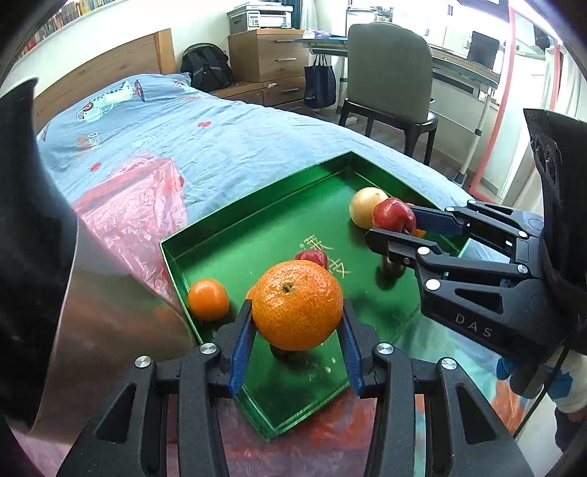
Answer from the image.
What's the actual width across the large orange?
0.04 m.

What distance is the large orange from the camera at?
0.09 m.

